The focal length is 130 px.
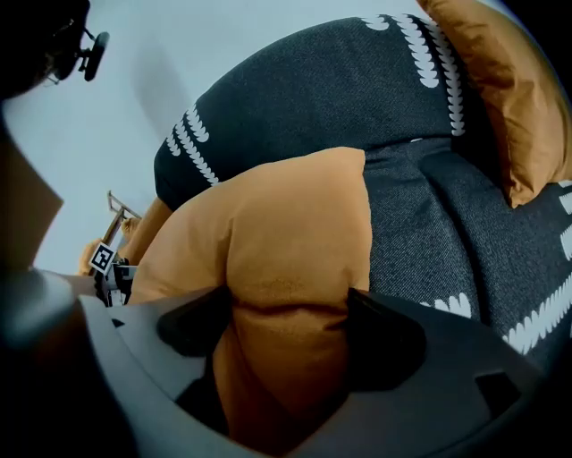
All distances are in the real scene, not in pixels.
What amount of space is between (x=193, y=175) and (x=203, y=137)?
14.0 cm

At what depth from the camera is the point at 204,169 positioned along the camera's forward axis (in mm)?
354

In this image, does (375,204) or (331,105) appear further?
(331,105)

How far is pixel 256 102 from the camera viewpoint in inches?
8.67

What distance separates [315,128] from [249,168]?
18.8 cm

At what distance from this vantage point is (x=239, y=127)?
26.2cm

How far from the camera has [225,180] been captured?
1.208 ft

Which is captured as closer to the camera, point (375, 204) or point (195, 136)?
point (375, 204)

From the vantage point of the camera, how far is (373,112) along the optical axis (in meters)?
0.187

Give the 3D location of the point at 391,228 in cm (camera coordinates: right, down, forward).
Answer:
(13.2, 0.3, 15.0)

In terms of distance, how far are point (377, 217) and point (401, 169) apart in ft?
0.397

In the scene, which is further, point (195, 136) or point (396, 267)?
point (195, 136)

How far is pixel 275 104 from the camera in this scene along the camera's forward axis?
21.8 centimetres

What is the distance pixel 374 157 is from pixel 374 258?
0.203 meters

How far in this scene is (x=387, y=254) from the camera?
0.136 metres

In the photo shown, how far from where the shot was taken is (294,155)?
0.288m

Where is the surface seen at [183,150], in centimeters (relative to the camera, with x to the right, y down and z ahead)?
(-31.4, -22.9, 31.9)

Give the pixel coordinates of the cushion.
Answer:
[287,224]
